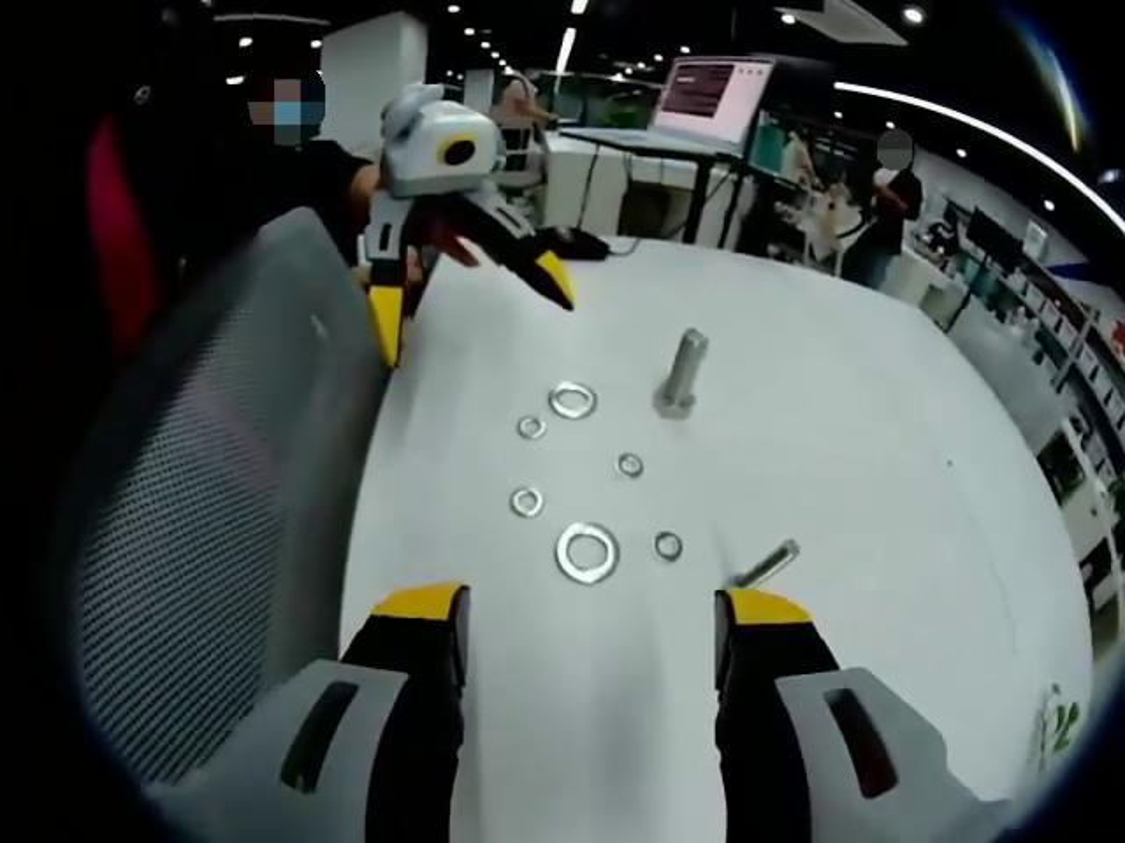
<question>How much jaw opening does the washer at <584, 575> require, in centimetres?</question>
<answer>3 centimetres</answer>
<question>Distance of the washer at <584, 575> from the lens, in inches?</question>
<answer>7 inches</answer>
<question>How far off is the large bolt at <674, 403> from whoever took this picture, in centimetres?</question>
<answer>27 centimetres</answer>
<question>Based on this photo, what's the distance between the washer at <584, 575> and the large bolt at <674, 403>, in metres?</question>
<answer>0.14 metres</answer>
